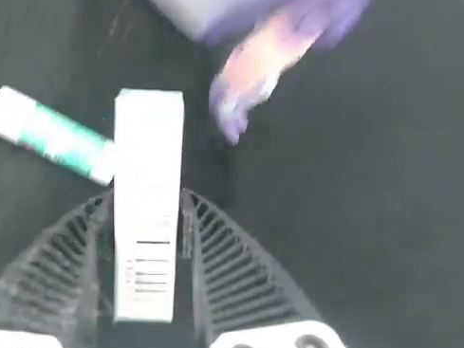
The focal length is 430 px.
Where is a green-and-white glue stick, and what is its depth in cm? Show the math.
Position in the image: (23, 121)
Edge pixels: (43, 156), (64, 116)
Apparent span = √((64 − 43)² + (156 − 116)²) = 45 px
True span ≈ 2.8 cm
Distance = focal length × true span ÷ apparent span = 430 × 2.8 ÷ 45 = 26.8 cm
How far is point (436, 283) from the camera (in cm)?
28.2
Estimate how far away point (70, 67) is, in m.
0.279
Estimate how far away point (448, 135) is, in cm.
30.7
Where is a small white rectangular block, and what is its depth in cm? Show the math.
Position in the image: (150, 116)
Edge pixels: (114, 204), (178, 206)
Apparent span = √((178 − 114)² + (206 − 204)²) = 64 px
True span ≈ 1.7 cm
Distance = focal length × true span ÷ apparent span = 430 × 1.7 ÷ 64 = 11.4 cm
